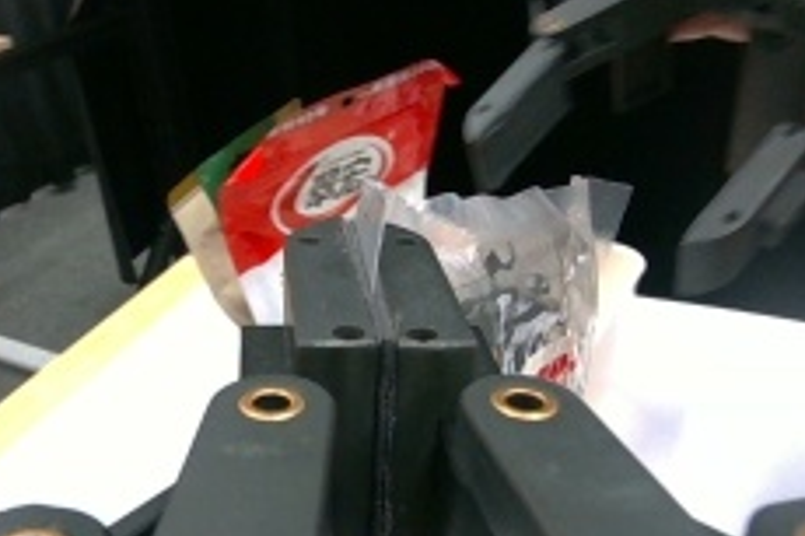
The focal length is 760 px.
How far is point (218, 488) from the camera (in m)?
0.07
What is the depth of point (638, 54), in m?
0.24
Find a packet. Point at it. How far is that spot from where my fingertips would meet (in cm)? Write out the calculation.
Where the fingertips would meet: at (334, 286), depth ≈ 10.8 cm
Packet: at (358, 138), depth ≈ 44.0 cm
Ahead = object depth − fingertip depth = 44.0 − 10.8 = 33.2 cm
Right of the fingertips ≈ 2.9 cm
Down from the fingertips ≈ -10.0 cm
Total distance = √(ahead² + right² + down²) = √(33.2² + 2.9² + (-10.0)²) = 34.8 cm
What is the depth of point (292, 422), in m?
0.07
